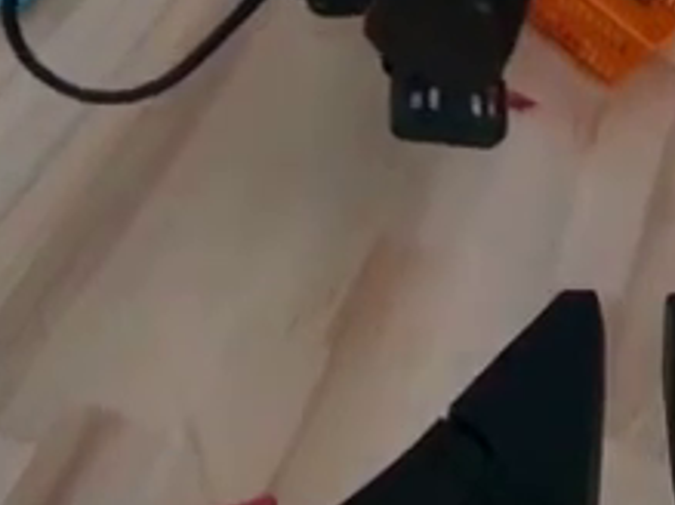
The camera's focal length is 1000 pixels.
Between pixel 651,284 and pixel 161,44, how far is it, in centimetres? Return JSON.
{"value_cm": 30.2}
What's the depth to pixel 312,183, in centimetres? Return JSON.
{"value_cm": 54.2}
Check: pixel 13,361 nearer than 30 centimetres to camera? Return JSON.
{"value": false}
